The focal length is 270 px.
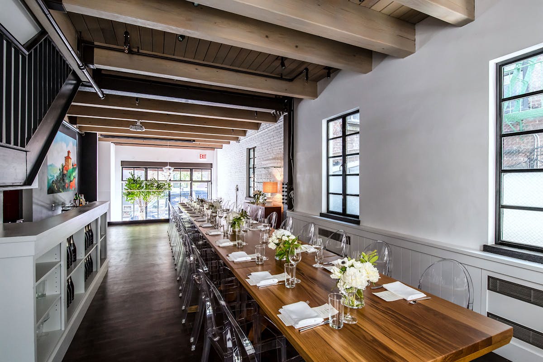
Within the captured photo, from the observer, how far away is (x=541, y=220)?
2.15 metres

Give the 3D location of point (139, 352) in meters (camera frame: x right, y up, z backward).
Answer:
(-1.17, -1.52, -2.43)

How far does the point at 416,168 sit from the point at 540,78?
121cm

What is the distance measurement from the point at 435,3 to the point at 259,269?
2.65m

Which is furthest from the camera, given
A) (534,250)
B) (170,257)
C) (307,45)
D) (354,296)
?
(170,257)

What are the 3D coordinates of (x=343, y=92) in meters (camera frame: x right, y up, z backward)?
(1.11, 1.36, -4.20)

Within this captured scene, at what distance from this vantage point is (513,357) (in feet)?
7.24

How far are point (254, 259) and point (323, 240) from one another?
6.87 ft

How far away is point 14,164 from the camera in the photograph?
2.28 m

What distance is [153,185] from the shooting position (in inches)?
423

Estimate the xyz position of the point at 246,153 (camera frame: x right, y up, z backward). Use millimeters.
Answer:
(-765, 834, -8352)

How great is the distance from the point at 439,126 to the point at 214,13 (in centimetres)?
252

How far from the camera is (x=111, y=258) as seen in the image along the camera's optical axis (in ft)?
18.3

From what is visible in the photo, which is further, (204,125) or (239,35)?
(204,125)

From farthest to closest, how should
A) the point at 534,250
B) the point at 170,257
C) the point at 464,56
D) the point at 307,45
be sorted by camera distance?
the point at 170,257, the point at 307,45, the point at 464,56, the point at 534,250

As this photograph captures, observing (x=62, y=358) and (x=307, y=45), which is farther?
(x=307, y=45)

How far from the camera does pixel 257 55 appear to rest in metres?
3.80

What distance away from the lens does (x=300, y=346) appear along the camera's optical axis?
4.13 ft

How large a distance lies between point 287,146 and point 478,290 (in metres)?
3.92

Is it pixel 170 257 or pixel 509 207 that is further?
pixel 170 257

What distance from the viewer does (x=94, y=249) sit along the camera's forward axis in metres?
4.19

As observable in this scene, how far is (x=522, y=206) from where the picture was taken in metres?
2.26

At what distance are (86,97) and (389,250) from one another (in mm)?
5154
